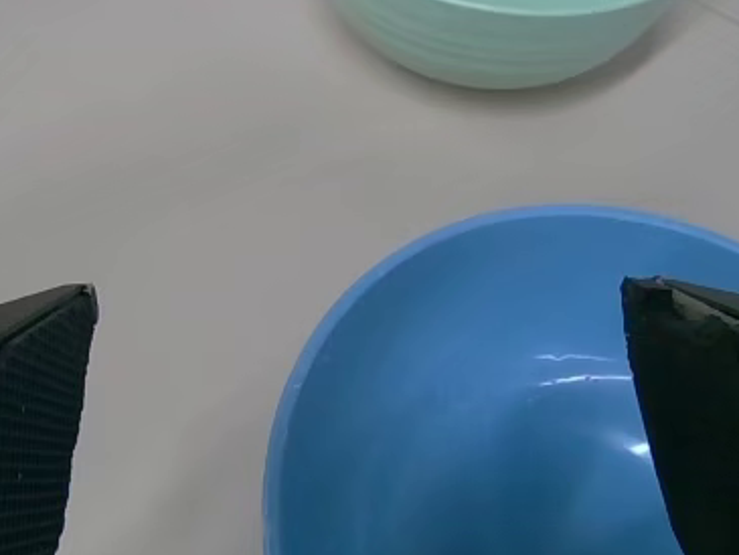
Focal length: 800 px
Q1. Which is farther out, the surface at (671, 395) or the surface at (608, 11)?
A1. surface at (608, 11)

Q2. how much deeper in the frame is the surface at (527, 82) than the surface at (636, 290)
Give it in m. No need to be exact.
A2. 0.14

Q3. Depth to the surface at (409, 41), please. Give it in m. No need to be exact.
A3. 0.24

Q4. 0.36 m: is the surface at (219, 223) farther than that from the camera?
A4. no

